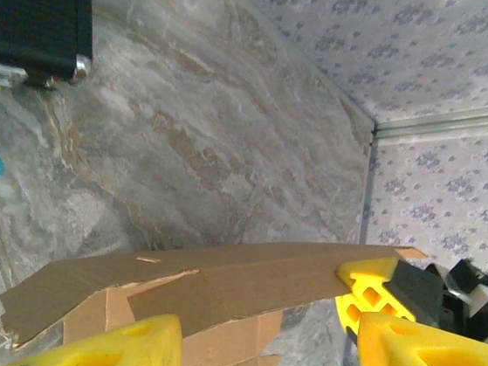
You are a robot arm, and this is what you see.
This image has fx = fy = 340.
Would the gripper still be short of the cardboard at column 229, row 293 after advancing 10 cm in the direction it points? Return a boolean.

false

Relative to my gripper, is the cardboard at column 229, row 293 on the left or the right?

Going by the photo, left.

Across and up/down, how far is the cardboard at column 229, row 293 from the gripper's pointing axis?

It's 1.9 cm to the left and 4.4 cm down in the gripper's frame.

